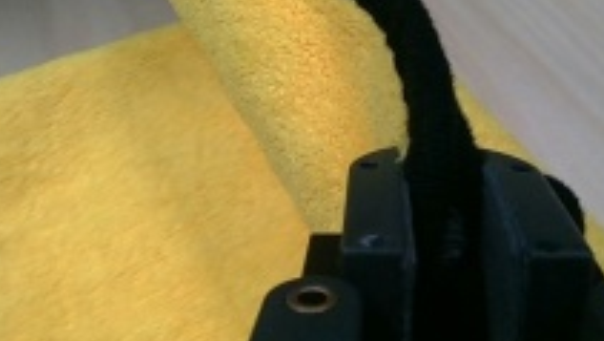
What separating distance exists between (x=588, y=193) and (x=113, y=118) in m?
0.161

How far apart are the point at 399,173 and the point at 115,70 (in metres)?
0.172

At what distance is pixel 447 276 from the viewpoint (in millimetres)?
87

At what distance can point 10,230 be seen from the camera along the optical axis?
20.6cm

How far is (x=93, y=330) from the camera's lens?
18.0 centimetres

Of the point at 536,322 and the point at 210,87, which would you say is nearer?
the point at 536,322

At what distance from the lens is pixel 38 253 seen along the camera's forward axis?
0.199 m

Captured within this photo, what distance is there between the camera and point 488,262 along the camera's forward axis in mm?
83

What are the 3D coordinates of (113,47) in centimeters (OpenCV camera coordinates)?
(-7.2, -4.8, 24.9)

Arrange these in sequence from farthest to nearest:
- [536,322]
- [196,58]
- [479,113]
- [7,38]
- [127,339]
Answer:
[7,38]
[196,58]
[479,113]
[127,339]
[536,322]

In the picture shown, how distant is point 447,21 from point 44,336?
0.176 m

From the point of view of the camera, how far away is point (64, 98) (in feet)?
0.766

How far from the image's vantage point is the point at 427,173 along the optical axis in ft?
0.302

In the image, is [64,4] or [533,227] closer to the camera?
[533,227]

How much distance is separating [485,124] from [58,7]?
195mm

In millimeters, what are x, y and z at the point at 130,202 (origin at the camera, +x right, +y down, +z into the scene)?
(-53, 10, 203)

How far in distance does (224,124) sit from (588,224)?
4.78 inches

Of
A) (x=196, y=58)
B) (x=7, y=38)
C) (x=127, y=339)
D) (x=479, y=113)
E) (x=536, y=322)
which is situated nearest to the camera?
(x=536, y=322)

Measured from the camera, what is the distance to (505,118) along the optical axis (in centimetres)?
20.6

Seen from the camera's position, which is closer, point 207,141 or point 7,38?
point 207,141

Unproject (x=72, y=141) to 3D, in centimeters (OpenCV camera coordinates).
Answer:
(-7.7, -1.0, 22.2)

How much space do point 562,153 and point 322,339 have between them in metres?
0.157

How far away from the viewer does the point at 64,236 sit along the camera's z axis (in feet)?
0.660
